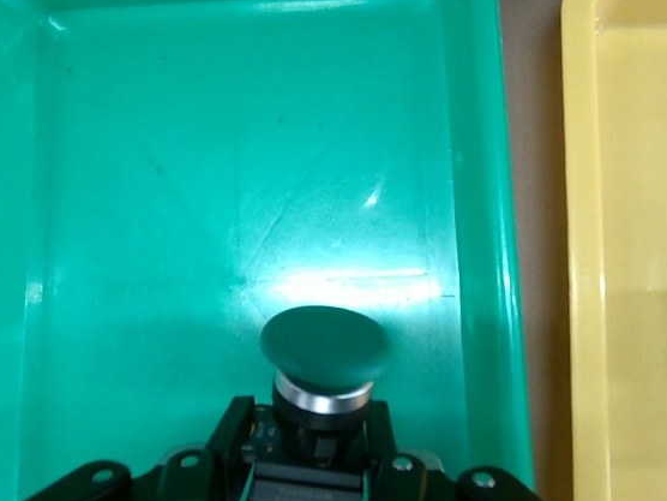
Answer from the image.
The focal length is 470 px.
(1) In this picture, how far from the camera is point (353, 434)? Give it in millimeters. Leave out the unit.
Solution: 129
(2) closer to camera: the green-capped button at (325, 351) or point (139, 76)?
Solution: green-capped button at (325, 351)
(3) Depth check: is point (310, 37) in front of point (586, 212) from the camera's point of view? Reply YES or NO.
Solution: NO
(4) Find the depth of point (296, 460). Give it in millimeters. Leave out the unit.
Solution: 124
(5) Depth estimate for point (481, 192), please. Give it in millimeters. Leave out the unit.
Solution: 209
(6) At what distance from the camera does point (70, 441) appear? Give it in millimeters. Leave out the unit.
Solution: 220
